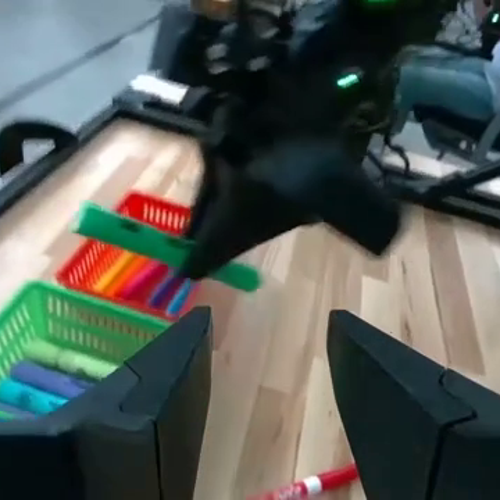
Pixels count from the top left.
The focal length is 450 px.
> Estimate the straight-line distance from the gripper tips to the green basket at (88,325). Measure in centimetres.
roughly 29.7 centimetres
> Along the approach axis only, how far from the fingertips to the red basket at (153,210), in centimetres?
roughly 37.3 centimetres
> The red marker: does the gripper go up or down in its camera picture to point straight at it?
down
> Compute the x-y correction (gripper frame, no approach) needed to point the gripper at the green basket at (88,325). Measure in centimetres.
13.4 centimetres to the left; 12.7 centimetres down
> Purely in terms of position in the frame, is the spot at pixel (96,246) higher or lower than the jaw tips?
higher
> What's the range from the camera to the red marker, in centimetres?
roughly 34.2 centimetres
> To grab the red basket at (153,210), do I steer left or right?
left
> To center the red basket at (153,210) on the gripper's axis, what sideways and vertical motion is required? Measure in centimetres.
10.2 centimetres to the left; 6.5 centimetres down
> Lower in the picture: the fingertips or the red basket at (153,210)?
the fingertips
